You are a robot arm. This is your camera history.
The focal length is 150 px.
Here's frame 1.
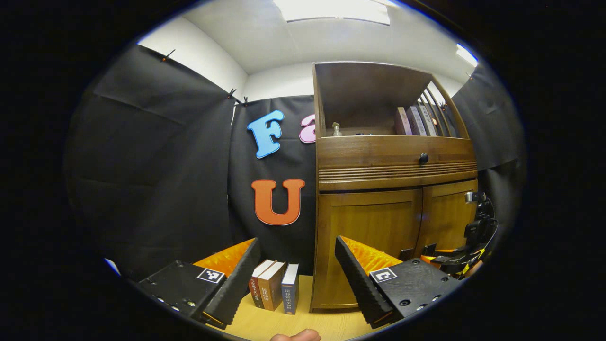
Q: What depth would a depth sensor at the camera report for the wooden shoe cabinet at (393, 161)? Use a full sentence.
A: The wooden shoe cabinet at (393, 161) appears at a camera distance of 32.1 cm.
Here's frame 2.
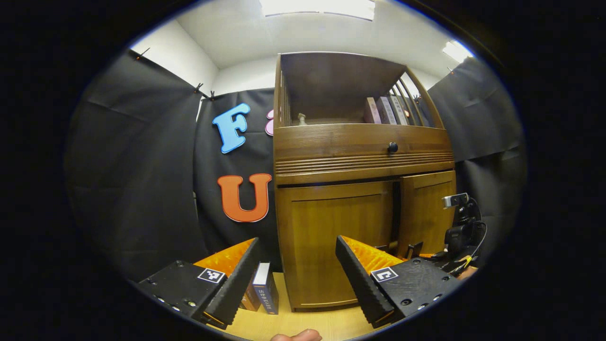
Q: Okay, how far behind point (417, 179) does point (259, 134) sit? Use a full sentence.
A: Point (259, 134) is more remote from the camera than point (417, 179) by 51.3 cm.
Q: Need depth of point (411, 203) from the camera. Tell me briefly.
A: The distance from the camera to point (411, 203) is 29.7 cm.
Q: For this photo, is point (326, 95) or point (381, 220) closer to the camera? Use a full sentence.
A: In this photo, of point (326, 95) and point (381, 220), the one closer to the camera is point (381, 220).
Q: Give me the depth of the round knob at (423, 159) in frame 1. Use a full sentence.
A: The scene depth at the round knob at (423, 159) in frame 1 is 29.5 cm.
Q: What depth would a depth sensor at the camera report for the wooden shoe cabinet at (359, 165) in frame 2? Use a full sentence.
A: Measured from the camera, the wooden shoe cabinet at (359, 165) in frame 2 is 31.9 cm away.
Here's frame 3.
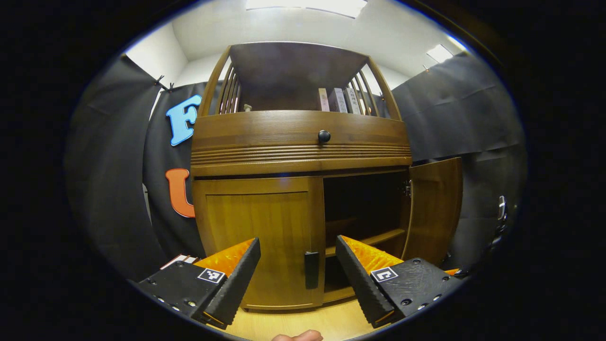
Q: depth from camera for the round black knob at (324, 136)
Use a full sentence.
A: Seen from the camera, the round black knob at (324, 136) lies at a depth of 29.6 cm.
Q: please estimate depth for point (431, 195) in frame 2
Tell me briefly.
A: Point (431, 195) in frame 2 sits 29.8 cm from the camera.
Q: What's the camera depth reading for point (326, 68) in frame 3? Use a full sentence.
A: Point (326, 68) in frame 3 lies at roughly 54.5 cm from the camera.
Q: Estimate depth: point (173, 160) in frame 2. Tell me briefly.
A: The scene depth at point (173, 160) in frame 2 is 56.4 cm.
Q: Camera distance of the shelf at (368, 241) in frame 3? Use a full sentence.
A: The distance from the camera to the shelf at (368, 241) in frame 3 is 34.9 cm.
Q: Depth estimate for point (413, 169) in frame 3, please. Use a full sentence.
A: The distance between the lens and point (413, 169) in frame 3 is 32.7 cm.
